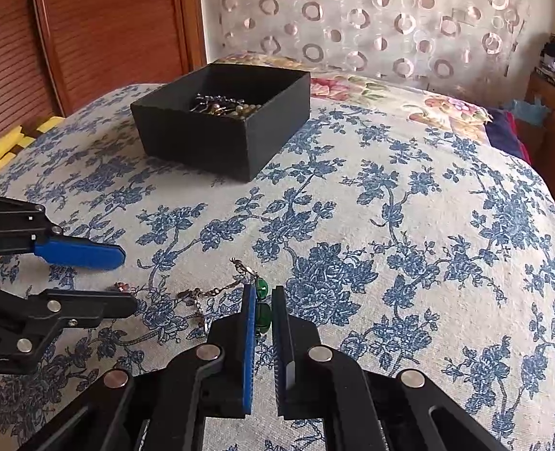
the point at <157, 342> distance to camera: 143 millimetres.
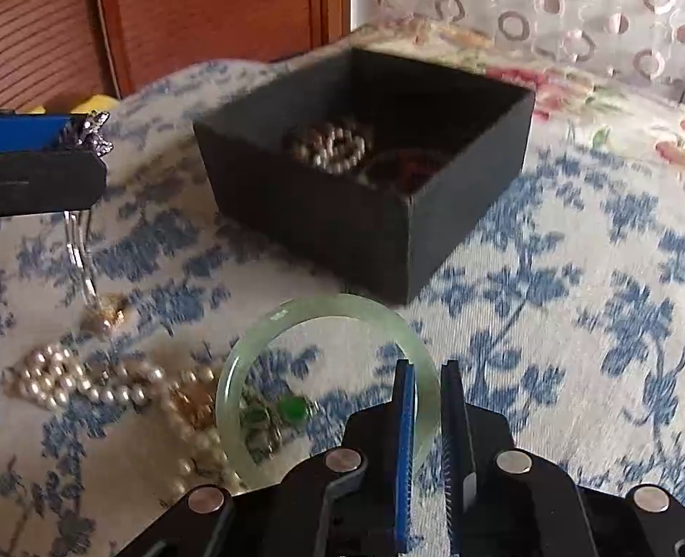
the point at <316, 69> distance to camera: 247 millimetres.
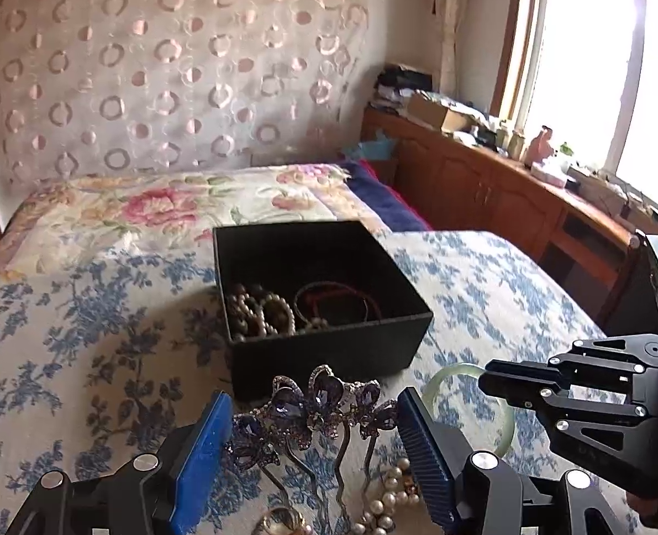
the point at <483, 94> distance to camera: 1740 millimetres.
